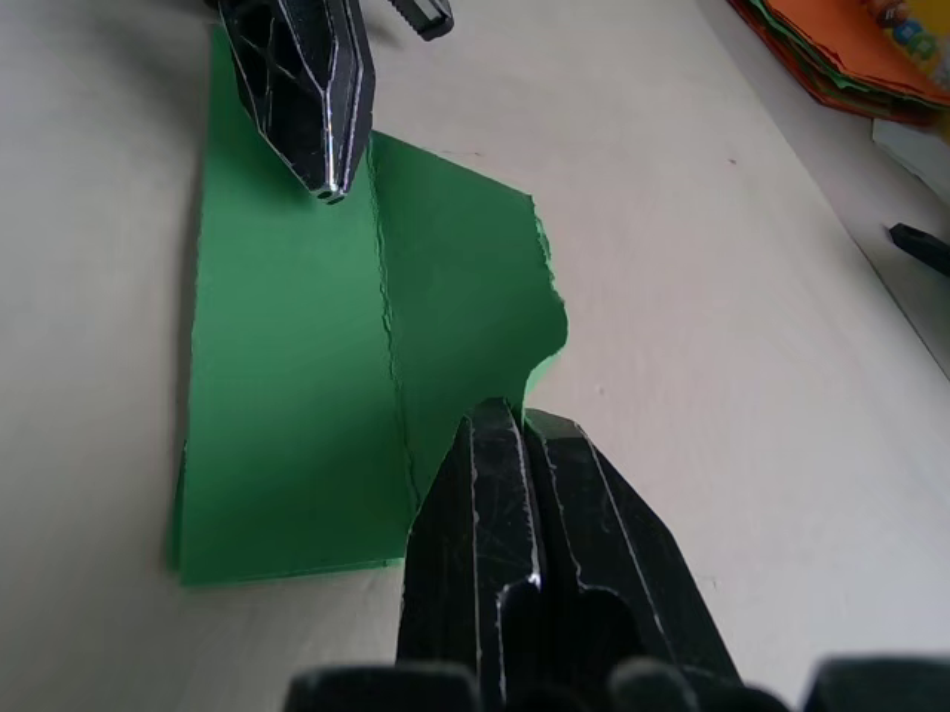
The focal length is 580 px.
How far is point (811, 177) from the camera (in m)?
0.286
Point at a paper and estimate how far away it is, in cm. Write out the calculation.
Location: (361, 319)
Opposite edges: (196, 307), (564, 336)
Size in the image = √((564 - 196)² + (336 - 307)²) = 369 px
True size ≈ 7.3 cm
Depth = focal length × true size / size in the image = 580 × 7.3 / 369 = 11.5 cm
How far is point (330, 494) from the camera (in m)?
0.101
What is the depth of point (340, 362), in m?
0.118
